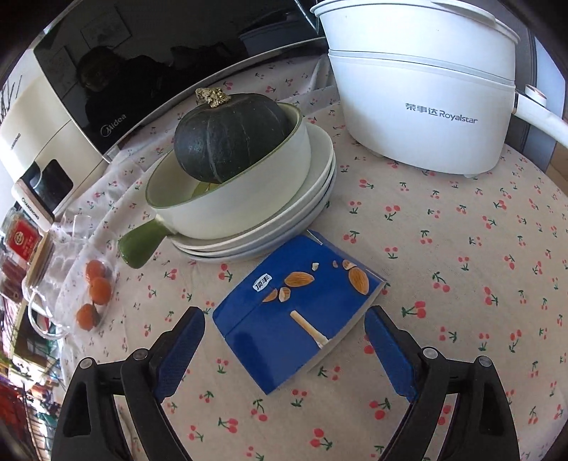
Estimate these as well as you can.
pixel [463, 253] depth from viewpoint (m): 0.128
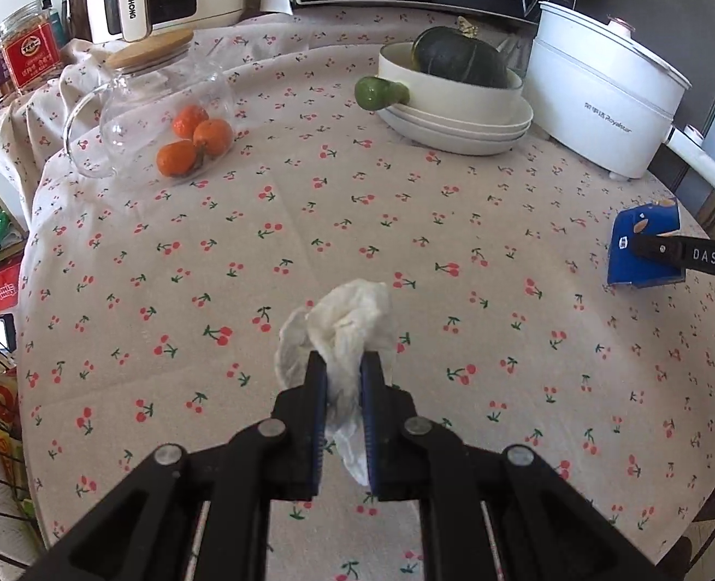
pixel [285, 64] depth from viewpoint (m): 0.337
